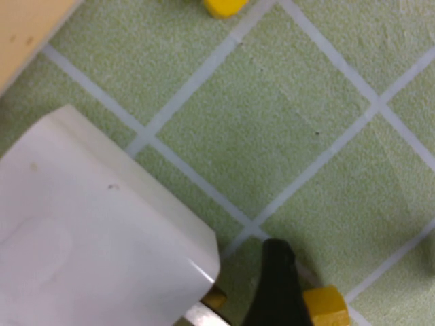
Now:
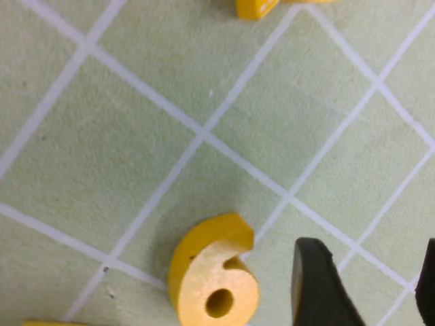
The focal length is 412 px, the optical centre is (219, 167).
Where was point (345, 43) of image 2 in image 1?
out of view
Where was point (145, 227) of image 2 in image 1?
[383, 280]
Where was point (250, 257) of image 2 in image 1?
out of view
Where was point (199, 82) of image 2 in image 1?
out of view
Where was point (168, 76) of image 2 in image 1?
out of view
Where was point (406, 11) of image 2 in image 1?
out of view
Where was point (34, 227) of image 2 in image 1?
hidden
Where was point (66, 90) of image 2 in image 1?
[350, 142]
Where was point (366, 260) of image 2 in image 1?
out of view
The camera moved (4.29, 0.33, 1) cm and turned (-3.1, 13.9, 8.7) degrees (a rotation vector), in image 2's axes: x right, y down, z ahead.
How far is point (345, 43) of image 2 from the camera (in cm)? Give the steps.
Match in image 1: out of view, so can't triangulate
Estimated depth ≈ 12.5 cm
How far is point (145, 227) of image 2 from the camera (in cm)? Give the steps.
Match in image 1: (383, 280)
Lens distortion: small
With the camera's turn undone = (383, 280) rotated by (3.1, -13.9, -8.7) degrees = (287, 233)
Parallax in x = 287 - 145 = 142 px
Pixels from centre = 287 - 219 = 68 px
Depth = (focal length × move right - pixels from centre × move ahead) / parallax = (412 × 4.29 - 68 × 1) / 142 = (1767.48 - 68) / 142 = 1699.48 / 142 = 12.0 cm
